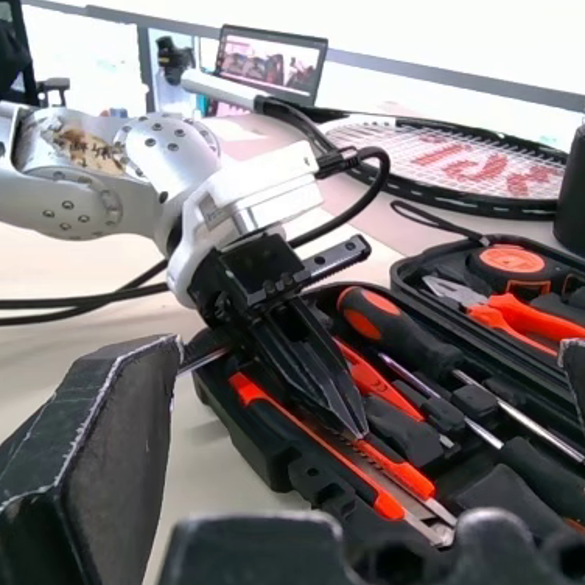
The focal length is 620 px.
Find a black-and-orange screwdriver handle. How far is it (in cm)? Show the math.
Location: (372, 316)
Endpoints: (387, 352), (408, 317)
Apparent span = √((408 - 387)² + (352 - 317)²) = 41 px
Physical span ≈ 2.3 cm
Depth = focal length × physical span / apparent span = 620 × 2.3 / 41 = 34.8 cm
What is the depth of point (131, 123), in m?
0.312
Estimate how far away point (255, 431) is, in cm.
28.3
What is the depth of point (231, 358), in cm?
32.0
